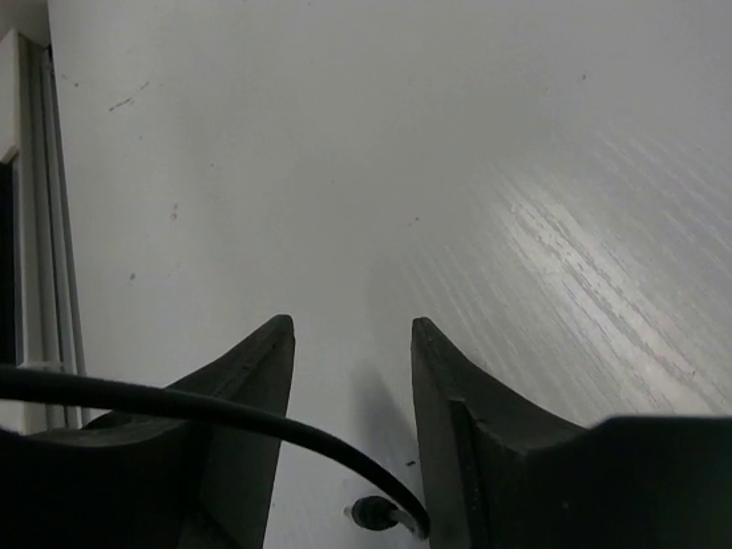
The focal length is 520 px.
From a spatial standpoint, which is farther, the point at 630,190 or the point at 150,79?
the point at 150,79

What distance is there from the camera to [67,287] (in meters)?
0.315

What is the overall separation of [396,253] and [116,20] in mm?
348

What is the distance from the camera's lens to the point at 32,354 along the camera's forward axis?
303 mm

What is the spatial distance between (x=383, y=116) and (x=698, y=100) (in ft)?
0.361

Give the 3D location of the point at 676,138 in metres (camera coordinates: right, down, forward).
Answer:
(0.088, -0.038, 0.145)

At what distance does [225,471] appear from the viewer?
84 millimetres

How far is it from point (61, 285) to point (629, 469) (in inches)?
14.02

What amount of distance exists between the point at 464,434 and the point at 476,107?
144 mm

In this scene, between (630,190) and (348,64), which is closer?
(630,190)

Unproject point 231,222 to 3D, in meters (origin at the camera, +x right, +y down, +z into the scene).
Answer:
(-0.062, -0.024, 0.241)

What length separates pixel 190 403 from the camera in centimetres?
7.4

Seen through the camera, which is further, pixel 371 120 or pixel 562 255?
pixel 371 120

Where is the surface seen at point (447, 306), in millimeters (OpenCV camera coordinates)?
(26, 10, 168)

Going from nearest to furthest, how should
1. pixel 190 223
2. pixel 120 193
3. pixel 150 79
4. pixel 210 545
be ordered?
pixel 210 545, pixel 190 223, pixel 120 193, pixel 150 79

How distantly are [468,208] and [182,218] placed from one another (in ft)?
0.511

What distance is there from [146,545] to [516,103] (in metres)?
0.167

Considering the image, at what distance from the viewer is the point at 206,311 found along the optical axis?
232 mm

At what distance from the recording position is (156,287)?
0.258 m

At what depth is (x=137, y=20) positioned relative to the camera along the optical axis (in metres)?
0.375

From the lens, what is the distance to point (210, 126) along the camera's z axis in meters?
0.277

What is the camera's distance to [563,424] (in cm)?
7.6

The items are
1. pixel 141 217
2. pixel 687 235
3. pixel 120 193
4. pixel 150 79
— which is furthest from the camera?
pixel 150 79
